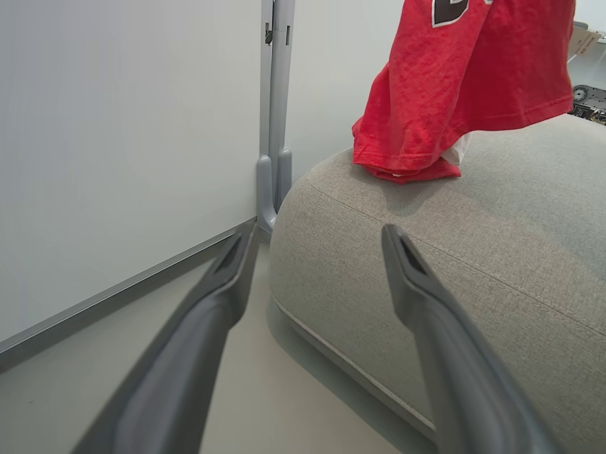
<question>Hey, which is nearer the camera, the jersey at 462,69 or point 90,179?</question>
<answer>It's the jersey at 462,69.</answer>
<question>When you look at this picture and think about how far things are from the camera, which would you say is nearer, point 64,286 or point 418,48?</question>
<answer>Point 418,48 is nearer.</answer>
<question>Report the depth value at point 433,166.</question>
<answer>15.3 inches.</answer>
<question>In terms of depth, which comes first from the camera: point 581,302 or point 384,112?</question>
<answer>It looks like point 581,302 is nearer.</answer>
<question>what's the real distance point 64,286 to the jersey at 462,69</question>
<answer>Just about 25.0 inches.</answer>
<question>Find the depth of point 284,352.</question>
<answer>22.5 inches from the camera.</answer>
<question>How far apart, point to point, are point 90,179 and point 581,302?</question>
<answer>~24.4 inches</answer>
<question>What's the spatial distance between point 433,166 and point 418,48?</question>
<answer>The distance is about 5.8 inches.</answer>
